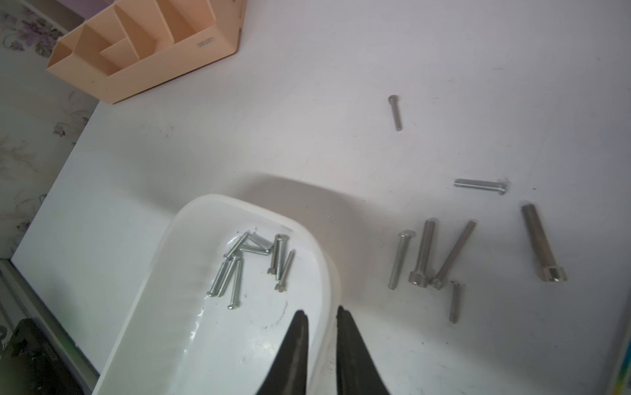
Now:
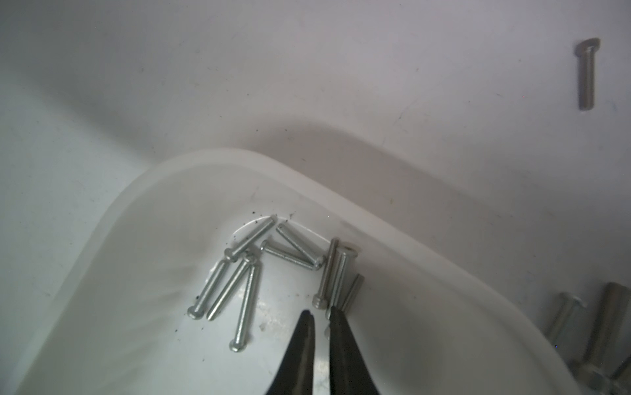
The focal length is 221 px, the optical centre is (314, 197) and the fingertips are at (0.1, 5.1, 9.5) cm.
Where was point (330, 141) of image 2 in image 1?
[273, 183]
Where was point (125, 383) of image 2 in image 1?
[176, 341]
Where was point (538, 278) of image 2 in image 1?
[388, 228]
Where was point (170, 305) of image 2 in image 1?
[197, 291]
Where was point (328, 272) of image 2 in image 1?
[275, 253]
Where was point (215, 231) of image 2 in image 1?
[218, 245]
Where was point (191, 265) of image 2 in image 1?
[207, 266]
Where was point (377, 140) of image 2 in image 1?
[295, 176]
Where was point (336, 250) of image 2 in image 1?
[277, 240]
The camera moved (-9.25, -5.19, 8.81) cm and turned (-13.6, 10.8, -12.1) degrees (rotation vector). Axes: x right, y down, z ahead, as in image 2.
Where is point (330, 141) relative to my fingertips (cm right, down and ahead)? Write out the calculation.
Same point in image 1: (273, 183)
Lens distortion: small
With the camera's turn undone = (273, 183) rotated by (13.6, -10.8, 12.1) degrees = (235, 112)
Disparity in x = 235 − 330 = -95 px
Pixels from centre = 235 − 314 = -79 px
Depth = (focal length × move right − pixels from centre × move ahead) / disparity = (221 × (-9.25) − (-79) × 8.81) / (-95) = (-2044.25 − (-695.99)) / (-95) = -1348.26 / (-95) = 14.2 cm
Right of the camera ≈ 1.0 cm
Down from the camera ≈ -3.3 cm
From the fingertips = (right, down, depth) − fingertips = (1.0, -3.3, 14.2) − (0.1, 5.1, 9.5) = (0.9, -8.4, 4.7) cm
Would closing now pinch that exact spot? no
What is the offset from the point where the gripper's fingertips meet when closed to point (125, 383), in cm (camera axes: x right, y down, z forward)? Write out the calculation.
Same point in image 1: (176, 341)
Lens distortion: small
With the camera's turn undone = (176, 341) rotated by (13.6, -10.8, 12.1) degrees = (105, 255)
Disparity in y = 255 − 383 = -128 px
Pixels from centre = 255 − 197 = 58 px
Depth = (focal length × move down − pixels from centre × move ahead) / disparity = (221 × (-5.19) − 58 × 8.81) / (-128) = (-1146.99 − 510.98) / (-128) = -1657.97 / (-128) = 13.0 cm
Right of the camera ≈ -11.2 cm
Down from the camera ≈ 10.2 cm
From the fingertips = (right, down, depth) − fingertips = (-11.2, 10.2, 13.0) − (0.1, 5.1, 9.5) = (-11.3, 5.1, 3.5) cm
Would closing now pinch that exact spot? no
